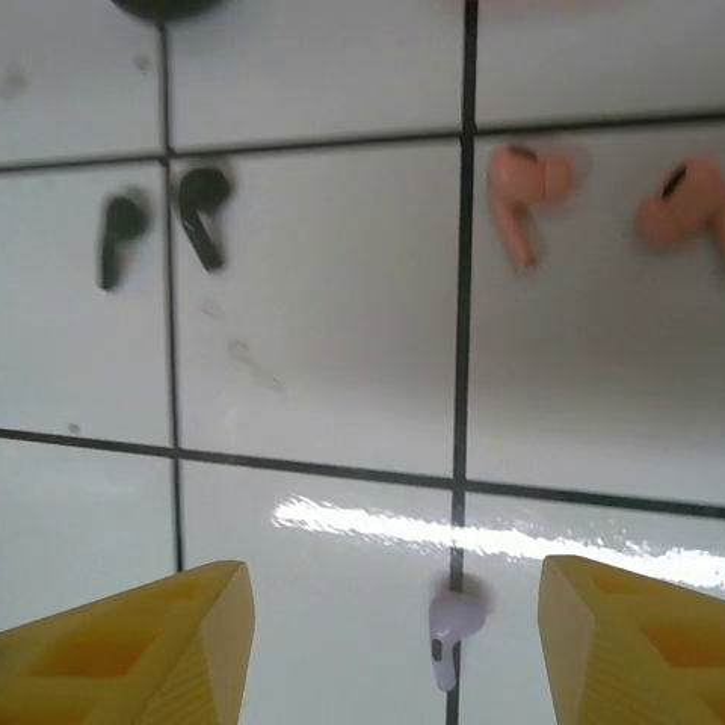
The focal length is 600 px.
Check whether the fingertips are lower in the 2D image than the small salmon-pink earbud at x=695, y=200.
Yes.

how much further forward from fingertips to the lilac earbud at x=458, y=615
That'd be 0.056 meters.

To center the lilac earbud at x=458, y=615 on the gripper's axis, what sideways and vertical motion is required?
Jog 0.020 meters to the right and 0.071 meters down.

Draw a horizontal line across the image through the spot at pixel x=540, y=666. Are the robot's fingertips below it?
No.

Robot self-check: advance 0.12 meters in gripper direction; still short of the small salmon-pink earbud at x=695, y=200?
No.

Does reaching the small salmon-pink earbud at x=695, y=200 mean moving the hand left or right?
right

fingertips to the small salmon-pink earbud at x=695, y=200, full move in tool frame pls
In the end effector's own frame, reaching the small salmon-pink earbud at x=695, y=200 takes a move of 0.071 meters to the right, 0.046 meters up and 0.074 meters forward.

